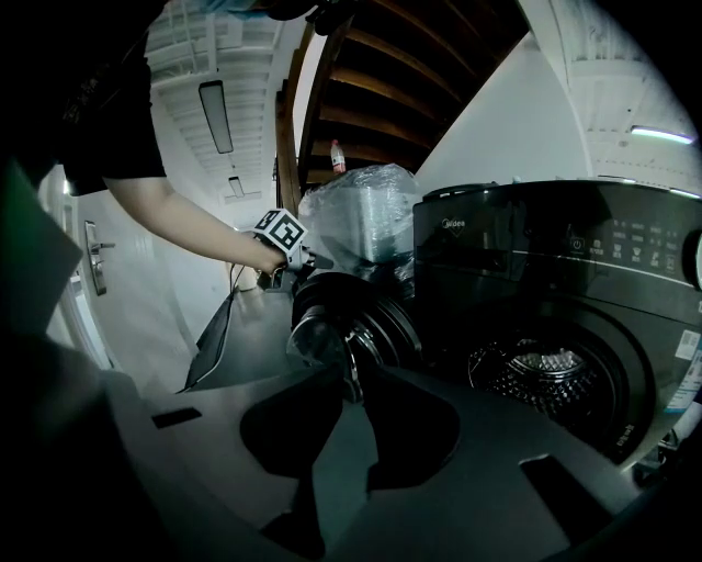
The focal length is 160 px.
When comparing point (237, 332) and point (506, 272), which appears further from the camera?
point (237, 332)

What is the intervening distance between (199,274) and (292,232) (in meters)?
2.446

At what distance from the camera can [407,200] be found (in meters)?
0.683

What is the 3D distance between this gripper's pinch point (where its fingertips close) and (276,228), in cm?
26.7

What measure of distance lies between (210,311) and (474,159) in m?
3.479

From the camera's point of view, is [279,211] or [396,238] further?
[396,238]

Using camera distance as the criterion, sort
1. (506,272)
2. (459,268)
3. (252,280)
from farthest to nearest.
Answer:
(252,280) > (459,268) > (506,272)

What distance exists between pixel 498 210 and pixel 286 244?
13.99 inches

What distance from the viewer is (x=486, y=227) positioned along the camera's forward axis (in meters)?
0.205

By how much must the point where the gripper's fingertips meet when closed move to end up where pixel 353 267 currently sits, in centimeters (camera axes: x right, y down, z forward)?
(1.0, -11.5, 58.2)

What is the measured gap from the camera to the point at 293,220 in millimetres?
299

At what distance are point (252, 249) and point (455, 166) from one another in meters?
1.866

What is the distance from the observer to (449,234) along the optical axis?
0.888 feet

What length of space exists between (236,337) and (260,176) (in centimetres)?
351.8

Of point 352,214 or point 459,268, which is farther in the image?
point 352,214

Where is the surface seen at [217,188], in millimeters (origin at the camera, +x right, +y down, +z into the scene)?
(-3186, -2212, 2943)

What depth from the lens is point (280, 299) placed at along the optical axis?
8.657 feet

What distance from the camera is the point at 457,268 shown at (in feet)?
0.879

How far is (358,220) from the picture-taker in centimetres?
62.6

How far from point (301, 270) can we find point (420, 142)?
5.888 ft

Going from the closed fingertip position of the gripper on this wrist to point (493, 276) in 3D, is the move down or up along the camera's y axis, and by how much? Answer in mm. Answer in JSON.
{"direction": "up", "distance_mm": 62}

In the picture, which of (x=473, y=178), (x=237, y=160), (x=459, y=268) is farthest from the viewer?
(x=237, y=160)

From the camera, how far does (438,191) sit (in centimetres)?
106.2

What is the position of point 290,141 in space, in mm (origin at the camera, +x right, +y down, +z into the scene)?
(-568, -1276, 1175)

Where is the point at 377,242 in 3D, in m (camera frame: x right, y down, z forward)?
(0.099, -0.159, 0.641)

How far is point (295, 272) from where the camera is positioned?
349 millimetres

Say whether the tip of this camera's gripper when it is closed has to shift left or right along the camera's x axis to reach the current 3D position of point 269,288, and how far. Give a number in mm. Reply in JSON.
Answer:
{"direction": "left", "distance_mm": 173}
